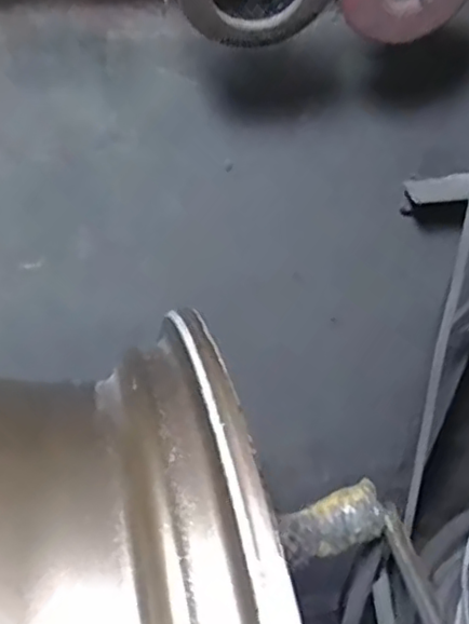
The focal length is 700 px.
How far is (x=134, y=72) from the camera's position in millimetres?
530

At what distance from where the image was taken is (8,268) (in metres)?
0.630

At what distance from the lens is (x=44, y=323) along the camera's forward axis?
2.225 feet

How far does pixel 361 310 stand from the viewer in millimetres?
754

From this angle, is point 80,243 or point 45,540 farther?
point 80,243

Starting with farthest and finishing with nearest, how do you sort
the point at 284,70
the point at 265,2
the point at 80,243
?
the point at 80,243
the point at 284,70
the point at 265,2

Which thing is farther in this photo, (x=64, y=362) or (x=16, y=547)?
(x=64, y=362)

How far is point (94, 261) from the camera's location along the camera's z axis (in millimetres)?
648

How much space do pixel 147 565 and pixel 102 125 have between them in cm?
38.5

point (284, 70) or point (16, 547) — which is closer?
point (16, 547)

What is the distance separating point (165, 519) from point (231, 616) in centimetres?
4.3

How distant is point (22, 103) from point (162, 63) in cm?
10.7

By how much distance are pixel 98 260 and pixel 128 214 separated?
0.056 metres

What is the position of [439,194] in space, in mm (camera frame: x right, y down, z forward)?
(196, -112, 660)

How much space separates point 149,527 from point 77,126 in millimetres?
375

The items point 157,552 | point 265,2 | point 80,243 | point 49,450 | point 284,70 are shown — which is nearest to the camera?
point 157,552

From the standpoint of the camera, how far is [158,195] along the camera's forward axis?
24.37 inches

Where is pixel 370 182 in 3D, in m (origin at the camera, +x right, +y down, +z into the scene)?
(0.127, -0.120, 0.649)

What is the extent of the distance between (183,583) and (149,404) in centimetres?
8.5

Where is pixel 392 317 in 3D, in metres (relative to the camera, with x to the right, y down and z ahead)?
(0.173, 0.007, 0.758)

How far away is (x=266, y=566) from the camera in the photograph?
227 millimetres

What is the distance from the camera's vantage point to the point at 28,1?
478mm

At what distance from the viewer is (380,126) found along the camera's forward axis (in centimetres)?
60.8
